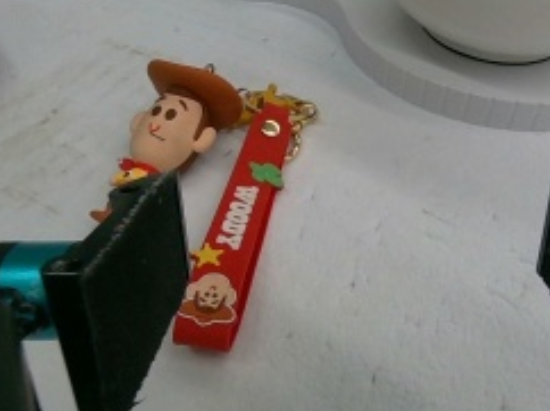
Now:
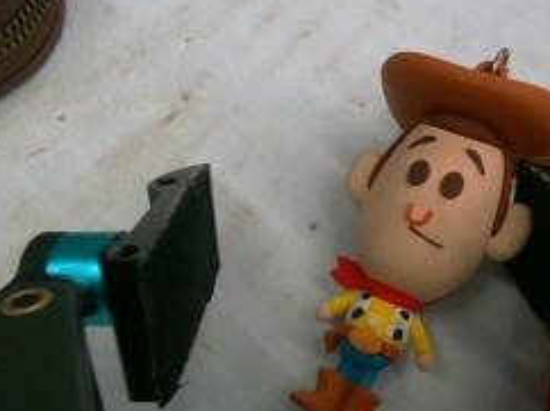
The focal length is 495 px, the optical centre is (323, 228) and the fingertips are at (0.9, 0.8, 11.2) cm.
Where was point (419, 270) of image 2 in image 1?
[154, 152]
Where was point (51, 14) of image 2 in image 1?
out of view
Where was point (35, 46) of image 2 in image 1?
out of view
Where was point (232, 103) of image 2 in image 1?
[81, 111]
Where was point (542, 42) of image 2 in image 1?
[259, 70]
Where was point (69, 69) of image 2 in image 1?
out of view
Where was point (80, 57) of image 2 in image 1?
out of view
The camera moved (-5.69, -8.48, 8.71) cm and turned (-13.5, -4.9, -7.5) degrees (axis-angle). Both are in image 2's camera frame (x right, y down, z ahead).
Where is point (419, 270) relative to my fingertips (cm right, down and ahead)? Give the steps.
Match in image 1: (154, 152)
Lens distortion: small
With the camera's turn undone = (154, 152) rotated by (13.5, 4.9, 7.5) degrees = (209, 9)
Shift in y = 9 - 270 = -261 px
Pixels from centre = 9 - 228 = -219 px
Depth = (focal length * move down - pixels from centre * move ahead) / shift = (495 * (-8.48) - (-219) * 8.71) / (-261) = (-4197.6 - (-1907.49)) / (-261) = -2290.11 / (-261) = 8.8 cm
Right of the camera = (x - centre x) * depth / focal length = (419 - 323) * 8.8 / 495 = 1.7 cm
Down from the camera = (y - centre y) * depth / focal length = (270 - 228) * 8.8 / 495 = 0.7 cm
Offset = (right, down, depth) - fingertips = (1.7, 0.7, 8.8) - (0.9, 0.8, 11.2) = (0.8, -0.1, -2.4) cm
If I closed now, would that point be between the fingertips? yes
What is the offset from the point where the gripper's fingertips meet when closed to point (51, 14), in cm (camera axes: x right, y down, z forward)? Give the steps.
Match in image 1: out of view, so can't triangulate
Estimated depth: about 12.1 cm
Right of the camera = (x - centre x) * depth / focal length = (51 - 323) * 12.1 / 495 = -6.6 cm
Down from the camera = (y - centre y) * depth / focal length = (14 - 228) * 12.1 / 495 = -5.2 cm
Offset = (right, down, depth) - fingertips = (-6.6, -5.2, 12.1) - (0.9, 0.8, 11.2) = (-7.5, -6.0, 0.9) cm
If I closed now, would that point be between the fingertips? no
